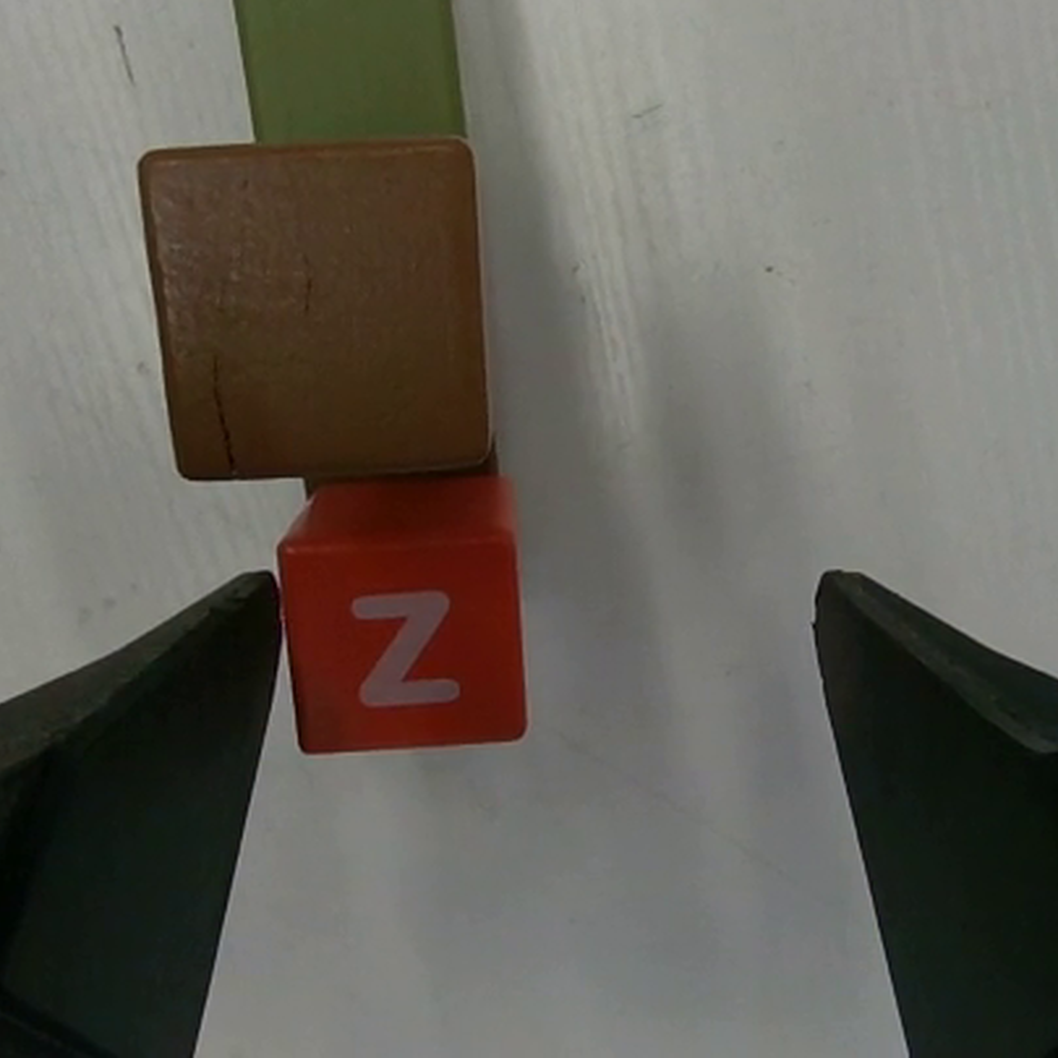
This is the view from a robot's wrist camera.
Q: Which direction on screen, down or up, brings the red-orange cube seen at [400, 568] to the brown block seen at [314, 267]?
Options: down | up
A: up
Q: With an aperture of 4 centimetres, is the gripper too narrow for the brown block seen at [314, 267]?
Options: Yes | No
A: No
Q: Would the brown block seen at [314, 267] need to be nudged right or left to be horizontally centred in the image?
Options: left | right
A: right
